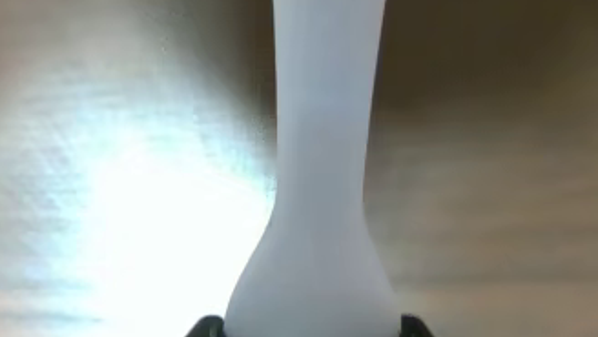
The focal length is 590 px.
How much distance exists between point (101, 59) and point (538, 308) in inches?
4.67

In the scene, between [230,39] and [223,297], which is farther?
[223,297]

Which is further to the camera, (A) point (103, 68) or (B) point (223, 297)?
(B) point (223, 297)

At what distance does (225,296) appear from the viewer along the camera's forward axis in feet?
0.473

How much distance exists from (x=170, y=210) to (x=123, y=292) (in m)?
0.025

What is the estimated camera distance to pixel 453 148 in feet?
0.429

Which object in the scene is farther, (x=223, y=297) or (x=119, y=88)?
(x=223, y=297)

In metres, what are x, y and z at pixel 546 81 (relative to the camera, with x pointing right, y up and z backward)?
(0.053, 0.019, -0.125)

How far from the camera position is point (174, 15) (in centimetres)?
11.9

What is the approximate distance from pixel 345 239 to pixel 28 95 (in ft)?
0.247

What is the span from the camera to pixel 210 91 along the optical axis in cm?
12.5

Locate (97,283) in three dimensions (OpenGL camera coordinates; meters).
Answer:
(-0.048, -0.027, -0.142)

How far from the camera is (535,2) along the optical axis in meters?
0.119

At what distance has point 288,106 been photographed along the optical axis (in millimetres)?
125

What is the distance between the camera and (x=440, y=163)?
132 mm

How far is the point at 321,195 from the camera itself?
0.436ft

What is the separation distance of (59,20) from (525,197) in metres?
0.108

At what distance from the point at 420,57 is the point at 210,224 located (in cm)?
6.0

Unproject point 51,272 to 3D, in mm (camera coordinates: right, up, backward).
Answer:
(-58, -24, -141)

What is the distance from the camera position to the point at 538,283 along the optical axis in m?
0.144
